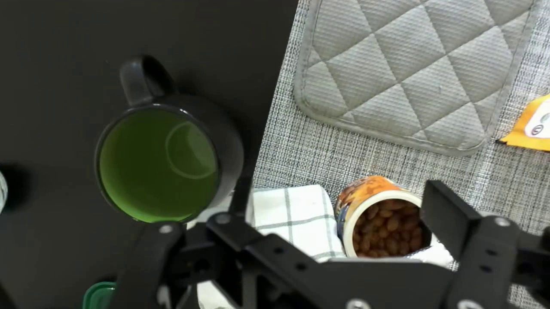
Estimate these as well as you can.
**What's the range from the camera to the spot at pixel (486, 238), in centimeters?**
Looks like 10 cm.

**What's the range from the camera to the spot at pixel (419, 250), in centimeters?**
Looks like 28 cm.

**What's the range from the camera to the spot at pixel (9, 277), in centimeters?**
Looks like 35 cm.

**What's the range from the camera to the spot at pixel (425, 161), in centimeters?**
Looks like 32 cm.

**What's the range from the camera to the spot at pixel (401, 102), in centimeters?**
Looks like 31 cm.

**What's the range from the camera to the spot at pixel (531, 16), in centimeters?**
Looks like 30 cm.

